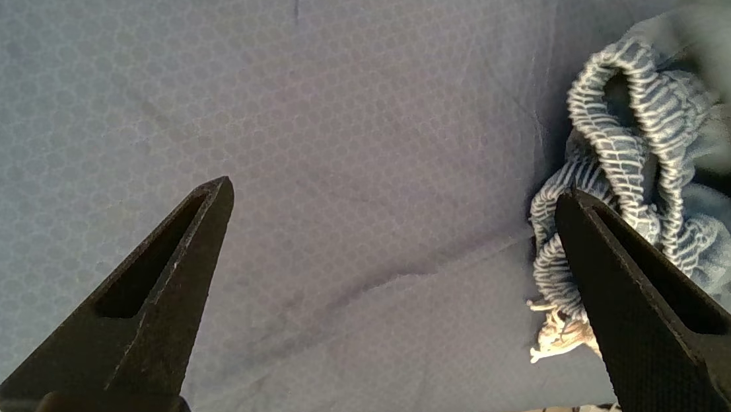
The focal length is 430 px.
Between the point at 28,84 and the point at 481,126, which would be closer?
the point at 28,84

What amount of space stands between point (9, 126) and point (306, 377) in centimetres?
19.5

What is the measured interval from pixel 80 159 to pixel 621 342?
215 millimetres

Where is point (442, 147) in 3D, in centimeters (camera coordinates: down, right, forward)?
(-3.6, 4.7, 26.2)

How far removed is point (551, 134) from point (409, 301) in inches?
5.88

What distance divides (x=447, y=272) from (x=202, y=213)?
0.665ft

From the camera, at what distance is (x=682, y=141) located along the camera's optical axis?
23.3cm

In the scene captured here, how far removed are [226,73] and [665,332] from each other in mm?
202

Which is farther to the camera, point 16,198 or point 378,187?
point 378,187

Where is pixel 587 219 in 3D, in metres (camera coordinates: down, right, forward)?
(0.003, 0.054, 0.105)

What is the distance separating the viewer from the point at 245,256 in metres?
0.225

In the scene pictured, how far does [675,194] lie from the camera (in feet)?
0.802

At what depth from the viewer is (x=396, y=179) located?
0.830 ft

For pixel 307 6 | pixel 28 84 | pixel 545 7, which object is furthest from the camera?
pixel 545 7

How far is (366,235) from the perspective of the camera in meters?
0.250

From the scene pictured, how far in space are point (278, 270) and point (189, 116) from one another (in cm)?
9.1

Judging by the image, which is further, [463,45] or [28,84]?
[463,45]

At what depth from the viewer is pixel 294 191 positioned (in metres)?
0.230

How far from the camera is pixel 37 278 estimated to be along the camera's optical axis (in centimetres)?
19.1

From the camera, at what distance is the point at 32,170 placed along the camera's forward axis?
18.5cm

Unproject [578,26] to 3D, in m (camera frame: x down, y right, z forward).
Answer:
(-0.122, 0.145, 0.292)

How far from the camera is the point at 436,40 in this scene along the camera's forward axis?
0.254m

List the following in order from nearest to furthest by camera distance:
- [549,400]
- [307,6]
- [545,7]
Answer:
[307,6] → [545,7] → [549,400]
